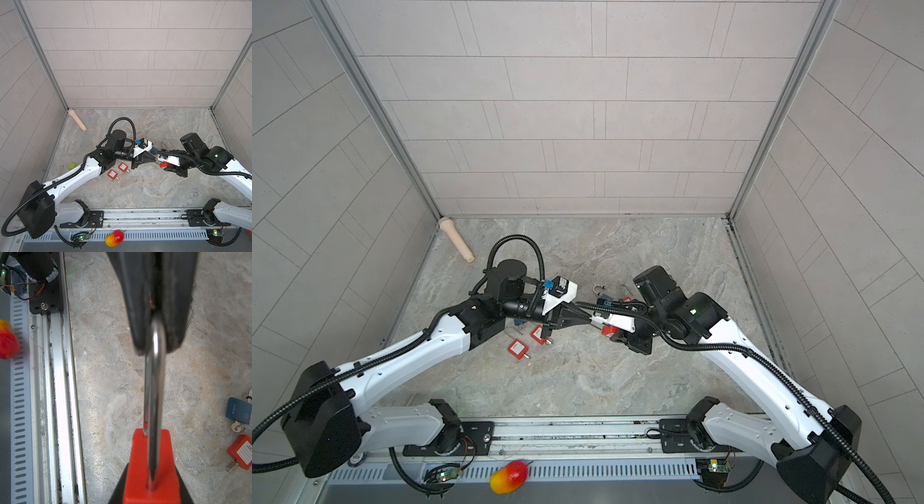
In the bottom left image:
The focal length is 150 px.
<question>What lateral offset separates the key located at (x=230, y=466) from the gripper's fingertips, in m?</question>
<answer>0.159m right, more or less.</answer>
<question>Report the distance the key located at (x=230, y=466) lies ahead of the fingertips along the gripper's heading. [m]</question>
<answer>Estimated 0.119m.</answer>
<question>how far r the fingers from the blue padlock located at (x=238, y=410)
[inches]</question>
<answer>Estimated at 10.5in.</answer>
